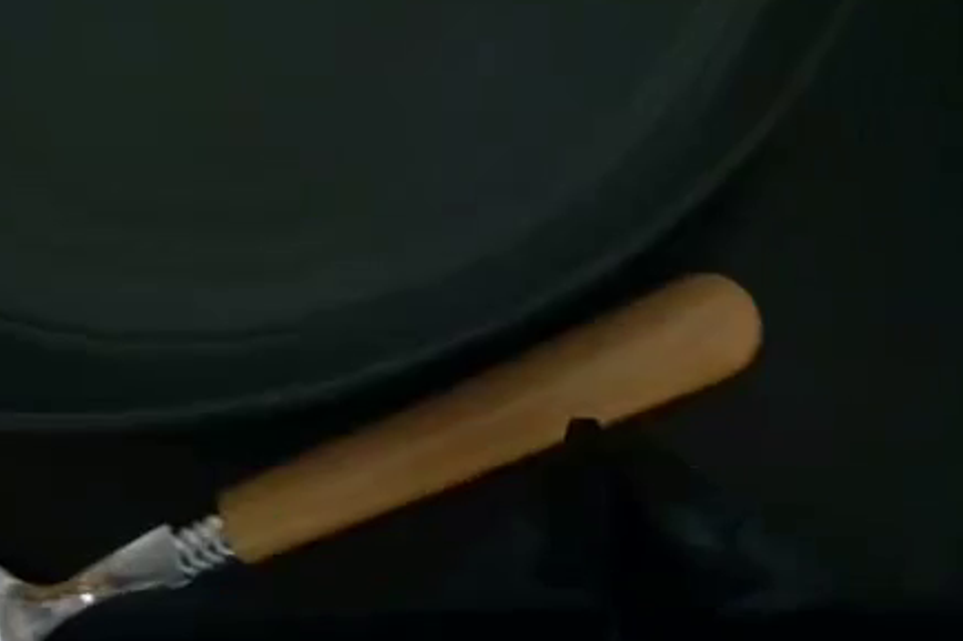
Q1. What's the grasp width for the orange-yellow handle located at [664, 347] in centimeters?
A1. 1.5 cm

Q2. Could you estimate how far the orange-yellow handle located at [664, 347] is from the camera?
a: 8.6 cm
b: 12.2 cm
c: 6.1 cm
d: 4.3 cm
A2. b

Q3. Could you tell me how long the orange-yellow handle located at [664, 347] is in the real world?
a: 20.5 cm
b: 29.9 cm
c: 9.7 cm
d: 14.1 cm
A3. c

